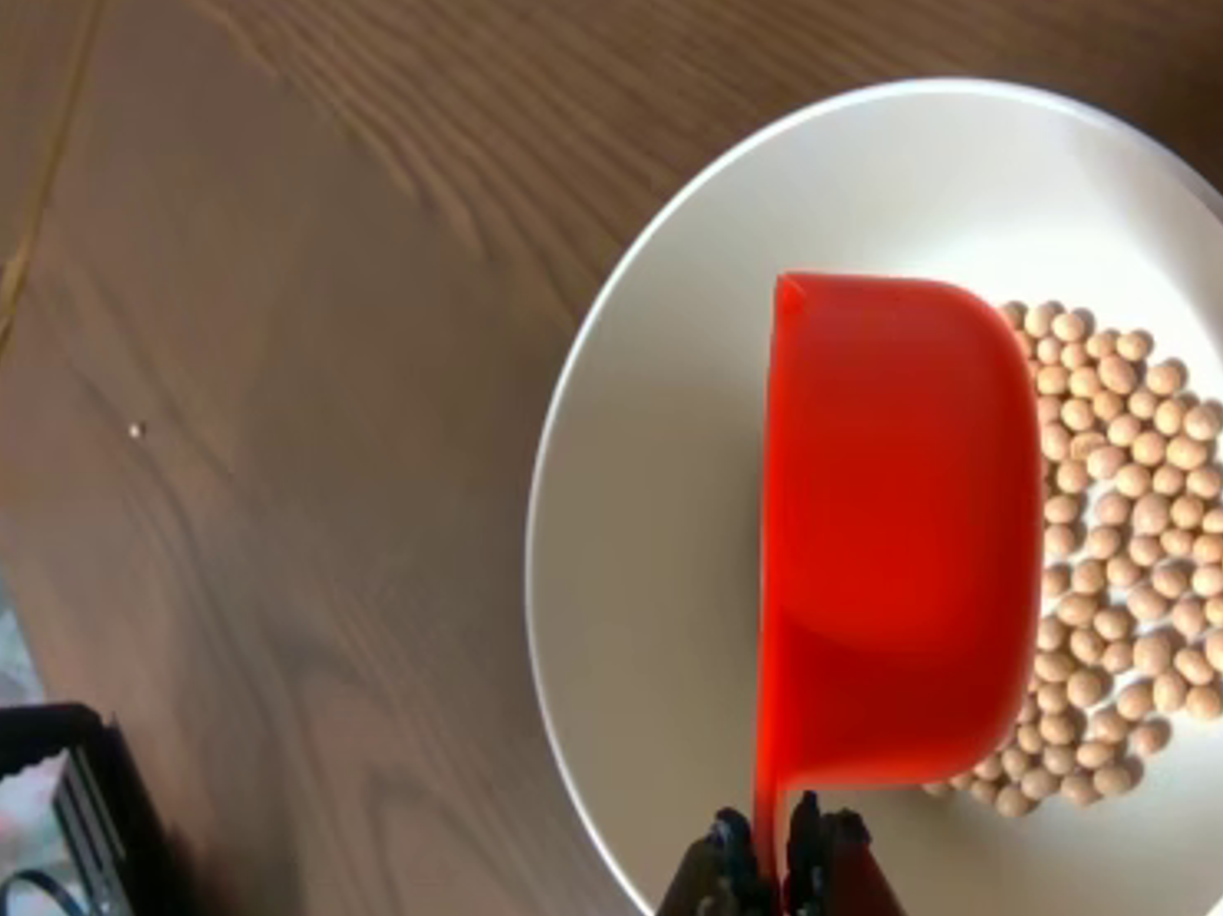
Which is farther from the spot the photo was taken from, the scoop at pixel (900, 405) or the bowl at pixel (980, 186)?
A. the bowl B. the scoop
A.
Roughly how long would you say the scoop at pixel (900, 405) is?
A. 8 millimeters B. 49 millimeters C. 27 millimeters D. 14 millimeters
B.
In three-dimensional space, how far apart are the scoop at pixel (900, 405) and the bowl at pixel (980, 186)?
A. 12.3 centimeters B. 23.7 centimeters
A.
